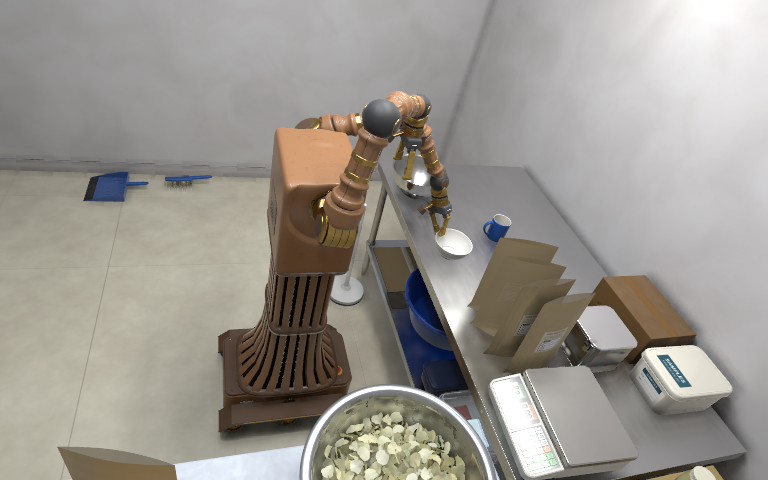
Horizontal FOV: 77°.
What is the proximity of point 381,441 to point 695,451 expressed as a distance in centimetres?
101.4

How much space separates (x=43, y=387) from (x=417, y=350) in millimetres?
1560

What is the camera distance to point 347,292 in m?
2.66

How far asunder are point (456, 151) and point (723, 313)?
209.7cm

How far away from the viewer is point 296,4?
2678mm

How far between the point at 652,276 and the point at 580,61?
103.8 cm

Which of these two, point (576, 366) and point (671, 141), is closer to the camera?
point (576, 366)

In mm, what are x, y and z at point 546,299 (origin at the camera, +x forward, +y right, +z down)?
(1470, 494, 181)

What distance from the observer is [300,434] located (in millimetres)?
2048

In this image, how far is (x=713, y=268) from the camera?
1.64 meters

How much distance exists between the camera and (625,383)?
163.2cm

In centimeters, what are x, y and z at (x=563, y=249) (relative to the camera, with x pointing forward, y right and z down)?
(214.4, 79.5, 4.2)

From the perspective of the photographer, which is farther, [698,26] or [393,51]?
[393,51]

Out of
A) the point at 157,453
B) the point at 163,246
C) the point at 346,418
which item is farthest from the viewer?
the point at 163,246

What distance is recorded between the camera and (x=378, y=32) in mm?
2893

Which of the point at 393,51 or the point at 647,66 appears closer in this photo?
the point at 647,66

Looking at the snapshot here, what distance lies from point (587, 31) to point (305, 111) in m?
1.71

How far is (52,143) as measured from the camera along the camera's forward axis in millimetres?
2861

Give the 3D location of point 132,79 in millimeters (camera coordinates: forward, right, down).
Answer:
(2731, -1419, -905)

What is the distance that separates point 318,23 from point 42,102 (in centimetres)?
160.0

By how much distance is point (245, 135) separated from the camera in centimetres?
312.9

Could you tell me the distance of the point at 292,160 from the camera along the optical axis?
4.517 feet

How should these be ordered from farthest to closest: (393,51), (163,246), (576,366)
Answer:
(393,51), (163,246), (576,366)
